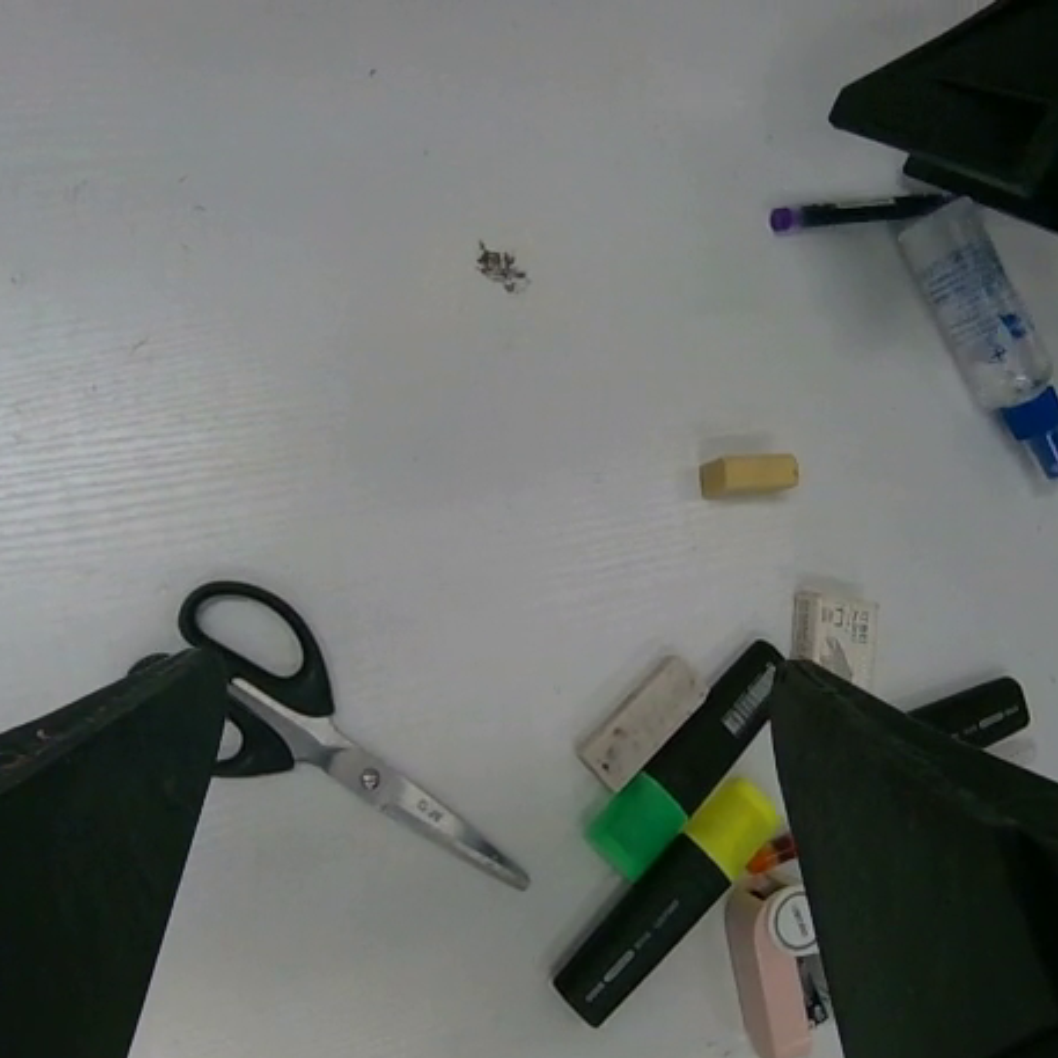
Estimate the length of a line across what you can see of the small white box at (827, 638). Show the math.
Physical span: about 3.4 cm
Edge pixels: (793, 634), (875, 644)
Apparent span = sqrt((875 - 793)^2 + (644 - 634)^2) = 83 px
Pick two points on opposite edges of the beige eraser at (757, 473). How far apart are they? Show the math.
Physical span: about 3.7 cm
Edge pixels: (700, 480), (796, 469)
Apparent span = sqrt((796 - 700)^2 + (480 - 469)^2) = 97 px
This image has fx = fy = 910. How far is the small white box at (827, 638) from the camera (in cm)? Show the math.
Distance = focal length * physical span / apparent span = 910 * 3.4 / 83 = 37.3 cm
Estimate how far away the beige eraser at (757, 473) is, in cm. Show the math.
Distance = focal length * physical span / apparent span = 910 * 3.7 / 97 = 34.7 cm
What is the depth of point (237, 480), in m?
0.31
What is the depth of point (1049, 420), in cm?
39.0
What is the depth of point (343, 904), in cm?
31.1
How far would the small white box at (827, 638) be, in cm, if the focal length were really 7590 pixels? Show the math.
Distance = focal length * physical span / apparent span = 7590 * 3.4 / 83 = 310.9 cm
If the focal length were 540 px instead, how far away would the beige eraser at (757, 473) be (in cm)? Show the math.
Distance = focal length * physical span / apparent span = 540 * 3.7 / 97 = 20.6 cm
